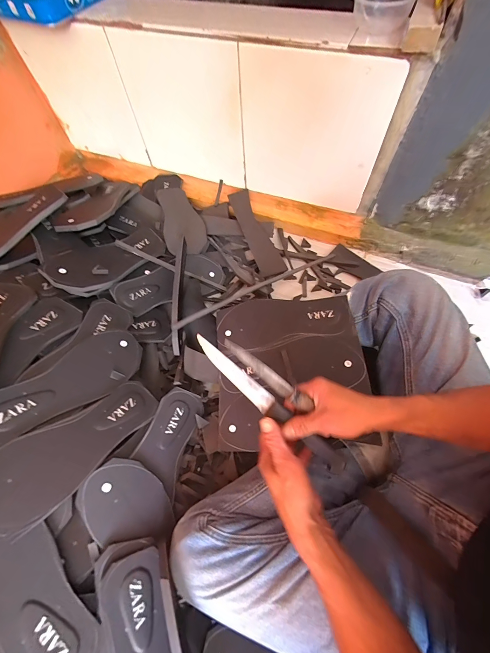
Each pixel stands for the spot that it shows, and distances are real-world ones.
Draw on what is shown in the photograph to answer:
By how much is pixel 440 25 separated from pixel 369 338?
45.0 centimetres

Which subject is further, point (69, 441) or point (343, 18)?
point (343, 18)

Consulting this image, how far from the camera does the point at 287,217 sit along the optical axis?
2.507 ft

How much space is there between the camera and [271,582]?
1.101 feet

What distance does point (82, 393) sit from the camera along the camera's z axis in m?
0.444

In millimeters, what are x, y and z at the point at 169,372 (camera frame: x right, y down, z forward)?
(-153, 92, 563)

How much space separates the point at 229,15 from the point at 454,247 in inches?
27.68

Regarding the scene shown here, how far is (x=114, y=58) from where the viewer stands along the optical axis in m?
0.605

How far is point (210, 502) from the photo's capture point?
0.411m

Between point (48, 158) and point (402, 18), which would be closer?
point (402, 18)

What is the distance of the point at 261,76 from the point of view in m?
0.559

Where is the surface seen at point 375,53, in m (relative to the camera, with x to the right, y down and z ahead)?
(0.204, -0.427, 0.436)

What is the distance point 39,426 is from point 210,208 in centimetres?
63.4

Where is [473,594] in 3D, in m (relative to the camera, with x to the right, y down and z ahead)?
(0.276, 0.325, 0.337)

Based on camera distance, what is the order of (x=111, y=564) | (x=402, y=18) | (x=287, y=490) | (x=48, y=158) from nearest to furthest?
(x=287, y=490) < (x=111, y=564) < (x=402, y=18) < (x=48, y=158)

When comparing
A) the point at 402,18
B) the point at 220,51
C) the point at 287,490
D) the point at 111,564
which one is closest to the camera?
the point at 287,490

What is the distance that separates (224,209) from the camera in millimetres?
767

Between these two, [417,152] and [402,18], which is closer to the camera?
[402,18]

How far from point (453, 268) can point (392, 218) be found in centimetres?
18.9

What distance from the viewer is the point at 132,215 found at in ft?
2.300

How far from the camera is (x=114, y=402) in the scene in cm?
44.7

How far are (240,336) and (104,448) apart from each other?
287mm

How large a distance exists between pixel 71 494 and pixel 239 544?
0.760 feet
